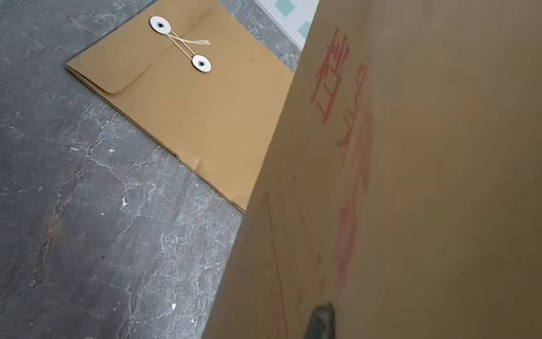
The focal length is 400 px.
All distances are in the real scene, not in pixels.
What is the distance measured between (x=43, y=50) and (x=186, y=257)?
0.224 meters

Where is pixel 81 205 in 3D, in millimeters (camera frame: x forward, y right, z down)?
(371, -155, 24)

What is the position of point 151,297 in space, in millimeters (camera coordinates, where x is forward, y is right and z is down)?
(369, -94, 96)

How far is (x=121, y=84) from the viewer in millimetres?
424

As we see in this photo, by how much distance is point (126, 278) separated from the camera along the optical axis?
0.365 meters

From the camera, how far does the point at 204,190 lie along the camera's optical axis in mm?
429

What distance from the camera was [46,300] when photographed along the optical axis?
33.9 centimetres

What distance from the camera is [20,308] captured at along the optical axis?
1.090ft

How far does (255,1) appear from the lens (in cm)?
68.0

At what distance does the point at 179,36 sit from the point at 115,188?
22.3 centimetres

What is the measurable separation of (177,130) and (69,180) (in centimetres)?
10.7

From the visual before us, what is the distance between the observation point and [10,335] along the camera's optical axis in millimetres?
324

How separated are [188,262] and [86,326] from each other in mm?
86

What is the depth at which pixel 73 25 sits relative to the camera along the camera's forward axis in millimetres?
421

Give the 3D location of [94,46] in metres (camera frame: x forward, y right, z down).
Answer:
(0.427, -0.177, -0.121)

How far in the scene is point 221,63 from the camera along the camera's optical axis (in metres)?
0.548

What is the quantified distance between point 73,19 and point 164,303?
0.277 meters
